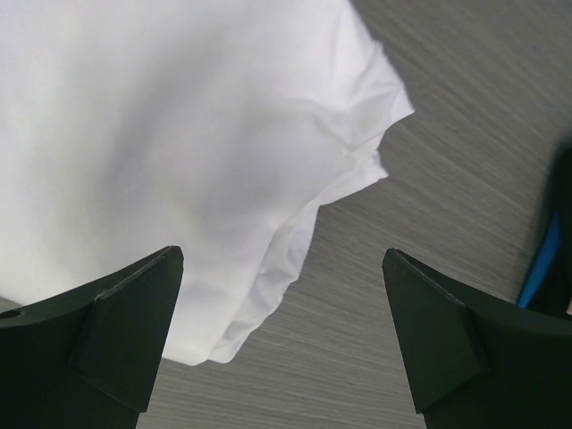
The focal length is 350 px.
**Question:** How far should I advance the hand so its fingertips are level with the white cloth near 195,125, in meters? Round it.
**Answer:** 0.06 meters

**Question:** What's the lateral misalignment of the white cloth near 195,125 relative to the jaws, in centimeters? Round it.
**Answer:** left 4 centimeters

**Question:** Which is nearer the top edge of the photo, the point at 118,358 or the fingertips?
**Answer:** the fingertips

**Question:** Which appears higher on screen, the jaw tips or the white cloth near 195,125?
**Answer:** the white cloth near 195,125

